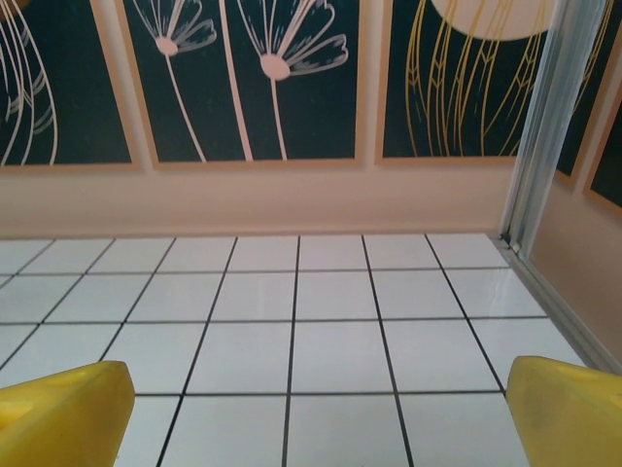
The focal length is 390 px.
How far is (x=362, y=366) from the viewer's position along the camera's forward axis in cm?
38.4

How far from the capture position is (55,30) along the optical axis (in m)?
0.513

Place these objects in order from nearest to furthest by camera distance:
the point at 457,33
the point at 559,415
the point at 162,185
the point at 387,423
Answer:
the point at 559,415 → the point at 387,423 → the point at 457,33 → the point at 162,185

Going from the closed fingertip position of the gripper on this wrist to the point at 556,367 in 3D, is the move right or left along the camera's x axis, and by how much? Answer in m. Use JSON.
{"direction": "right", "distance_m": 0.050}

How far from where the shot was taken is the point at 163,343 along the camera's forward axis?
16.36 inches

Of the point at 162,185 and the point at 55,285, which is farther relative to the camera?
the point at 162,185

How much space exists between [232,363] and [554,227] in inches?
19.23

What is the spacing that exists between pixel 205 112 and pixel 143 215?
8.37 inches

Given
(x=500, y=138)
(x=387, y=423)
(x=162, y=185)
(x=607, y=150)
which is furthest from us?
(x=162, y=185)

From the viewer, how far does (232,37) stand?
51.5 centimetres

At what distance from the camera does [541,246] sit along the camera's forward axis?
0.588 meters

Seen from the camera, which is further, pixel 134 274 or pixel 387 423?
pixel 134 274

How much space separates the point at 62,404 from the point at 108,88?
1.943 feet

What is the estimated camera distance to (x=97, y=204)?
640mm

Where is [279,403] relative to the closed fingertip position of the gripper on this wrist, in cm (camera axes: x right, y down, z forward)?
(-3.1, 11.7, 25.6)

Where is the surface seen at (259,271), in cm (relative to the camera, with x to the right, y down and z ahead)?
(-7.0, 4.7, 53.1)

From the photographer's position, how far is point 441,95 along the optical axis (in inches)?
21.61

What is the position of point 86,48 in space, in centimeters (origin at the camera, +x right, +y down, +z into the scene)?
(-30.8, -26.1, 52.4)

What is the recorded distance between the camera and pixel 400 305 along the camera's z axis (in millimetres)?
465

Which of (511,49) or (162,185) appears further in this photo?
(162,185)

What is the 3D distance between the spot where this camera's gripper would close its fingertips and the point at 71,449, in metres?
0.052

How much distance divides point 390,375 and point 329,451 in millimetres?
98

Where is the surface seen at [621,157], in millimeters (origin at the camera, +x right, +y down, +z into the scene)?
(358, -93, 437)

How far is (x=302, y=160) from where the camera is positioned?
599mm

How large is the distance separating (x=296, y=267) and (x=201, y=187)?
0.217 metres

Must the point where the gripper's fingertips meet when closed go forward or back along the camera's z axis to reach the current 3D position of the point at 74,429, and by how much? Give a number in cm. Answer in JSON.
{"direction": "back", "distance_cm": 2.0}

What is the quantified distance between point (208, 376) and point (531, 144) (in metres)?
0.543
